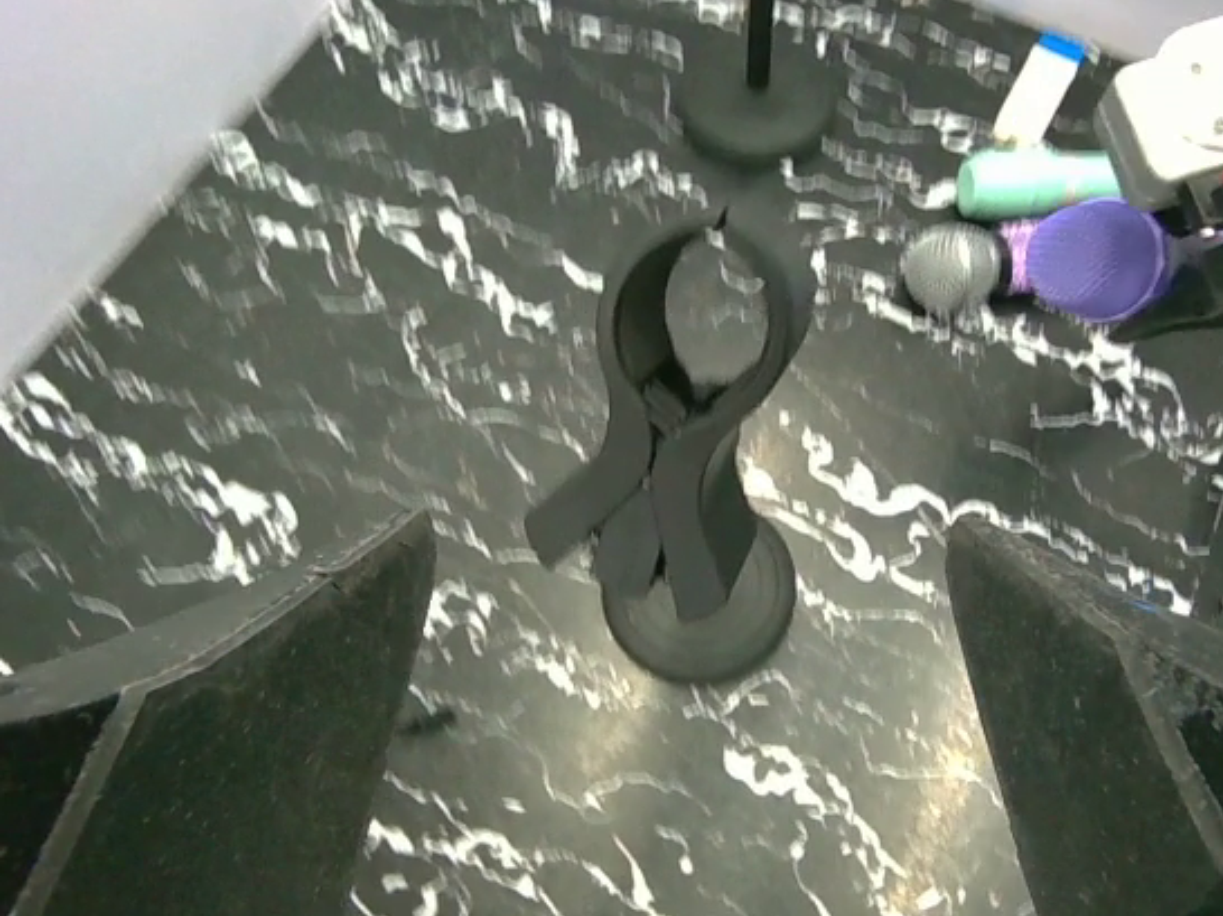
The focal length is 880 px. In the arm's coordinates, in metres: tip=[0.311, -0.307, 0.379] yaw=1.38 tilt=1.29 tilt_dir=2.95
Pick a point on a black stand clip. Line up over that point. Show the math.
Black stand clip: at (695, 572)
Going straight down, the gripper lands at: (688, 613)
Gap right in the image ~ 0.002 m
Gap up in the image ~ 0.009 m
Image right, in the arm's axes = (cos(yaw), sin(yaw)) = (cos(1.38), sin(1.38)) = (0.190, 0.982)
Image up, in the arm's axes = (-sin(yaw), cos(yaw)) = (-0.982, 0.190)
Move = gap right * image right + gap up * image up = 0.002 * (0.190, 0.982) + 0.009 * (-0.982, 0.190) = (-0.008, 0.004) m
Goal = tip + move = (0.311, -0.307) + (-0.008, 0.004) = (0.303, -0.303) m
Distance to move = sqrt((-0.008)**2 + 0.004**2) = 0.009 m
Lined up before the move (within 0.02 m)? 0.009 < 0.02, so yes
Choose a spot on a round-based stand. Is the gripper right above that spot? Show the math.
Round-based stand: at (720, 646)
Going straight down, the gripper lands at: (688, 613)
Gap right in the image ~ 0.018 m
Gap up in the image ~ 0.042 m (measured parallel to the ground, though from here the point appears below the landing spot)
Image right, in the arm's axes = (cos(yaw), sin(yaw)) = (cos(1.38), sin(1.38)) = (0.190, 0.982)
Image up, in the arm's axes = (-sin(yaw), cos(yaw)) = (-0.982, 0.190)
Move = gap right * image right + gap up * image up = 0.018 * (0.190, 0.982) + 0.042 * (-0.982, 0.190) = (-0.038, 0.026) m
Goal = tip + move = (0.311, -0.307) + (-0.038, 0.026) = (0.273, -0.281) m
Distance to move = sqrt((-0.038)**2 + 0.026**2) = 0.046 m
Lined up (within 0.02 m)? 0.046 >= 0.02, so no
